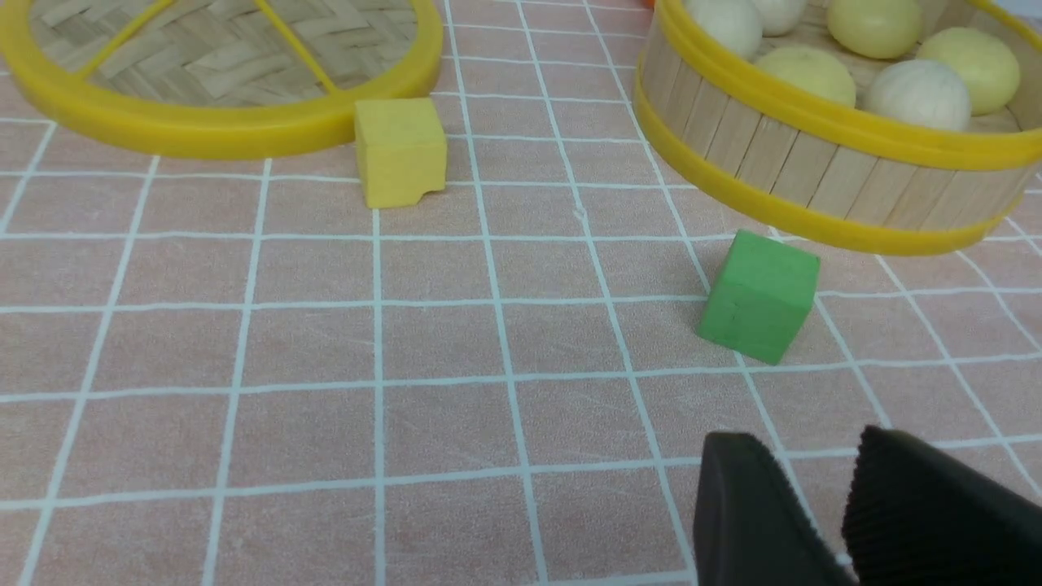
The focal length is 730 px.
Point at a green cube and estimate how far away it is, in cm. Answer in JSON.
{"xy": [762, 297], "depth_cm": 29.9}
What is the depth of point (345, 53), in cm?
40.7
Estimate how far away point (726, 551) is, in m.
0.087
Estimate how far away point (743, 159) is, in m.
0.376
